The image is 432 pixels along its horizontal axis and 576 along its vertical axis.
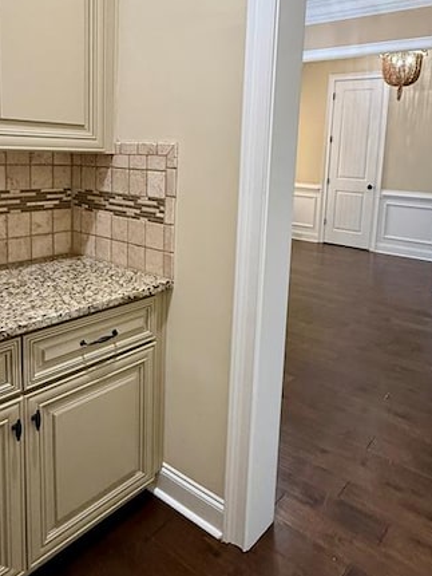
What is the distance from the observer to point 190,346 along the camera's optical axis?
1768mm

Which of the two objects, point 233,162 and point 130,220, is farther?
point 130,220

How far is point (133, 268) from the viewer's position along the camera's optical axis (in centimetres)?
187

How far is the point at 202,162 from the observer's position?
153cm

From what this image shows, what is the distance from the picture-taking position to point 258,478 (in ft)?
5.80

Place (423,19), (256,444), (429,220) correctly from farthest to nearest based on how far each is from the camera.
(429,220), (423,19), (256,444)

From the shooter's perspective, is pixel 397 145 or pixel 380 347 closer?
pixel 380 347

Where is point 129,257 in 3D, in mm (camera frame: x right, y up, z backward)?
(-365, 145, -1873)

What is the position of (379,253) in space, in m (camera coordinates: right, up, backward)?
(2.23, 0.54, -6.23)

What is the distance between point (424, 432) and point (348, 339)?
3.58 ft

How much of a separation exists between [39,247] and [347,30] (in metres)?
4.74

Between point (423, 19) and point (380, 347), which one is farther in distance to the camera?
point (423, 19)

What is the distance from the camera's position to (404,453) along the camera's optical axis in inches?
93.0

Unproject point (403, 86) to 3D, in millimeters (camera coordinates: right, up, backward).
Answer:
(2266, 2470, -5160)

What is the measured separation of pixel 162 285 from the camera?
171cm

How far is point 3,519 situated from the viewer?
1.44 m

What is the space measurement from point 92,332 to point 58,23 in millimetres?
1090

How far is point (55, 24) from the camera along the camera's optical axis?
145 centimetres

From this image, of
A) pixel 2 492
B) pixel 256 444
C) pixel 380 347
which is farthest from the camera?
pixel 380 347

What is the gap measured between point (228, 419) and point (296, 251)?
4.88m

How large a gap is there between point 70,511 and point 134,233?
38.7 inches

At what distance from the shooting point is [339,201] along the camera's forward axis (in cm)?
654

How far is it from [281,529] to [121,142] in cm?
163
